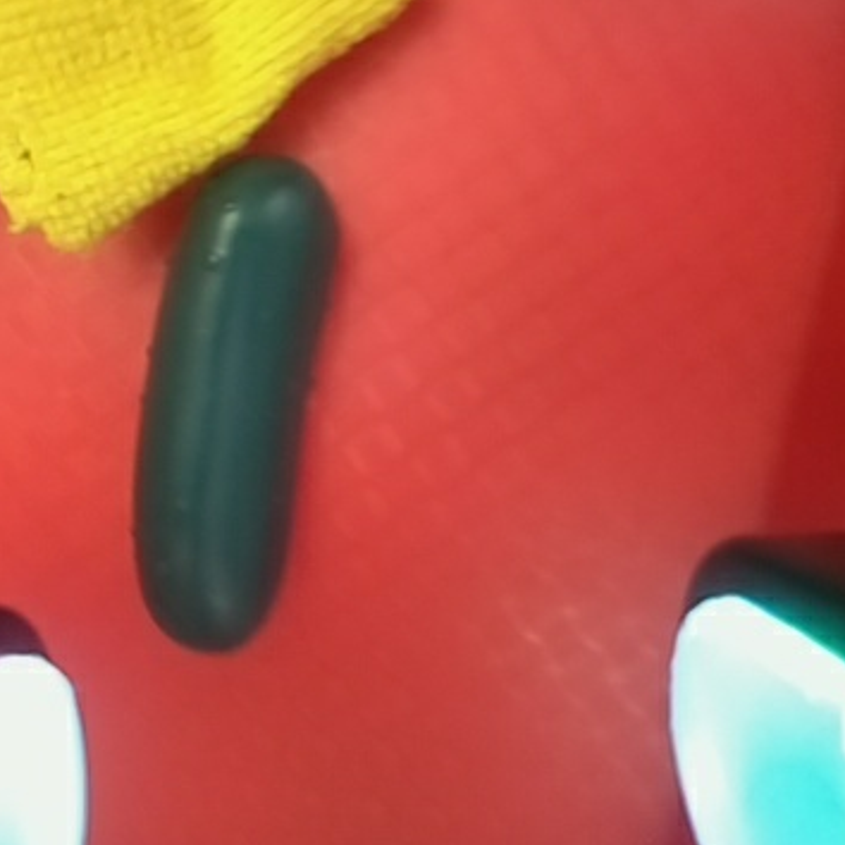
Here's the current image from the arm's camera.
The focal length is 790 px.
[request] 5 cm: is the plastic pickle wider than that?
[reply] no
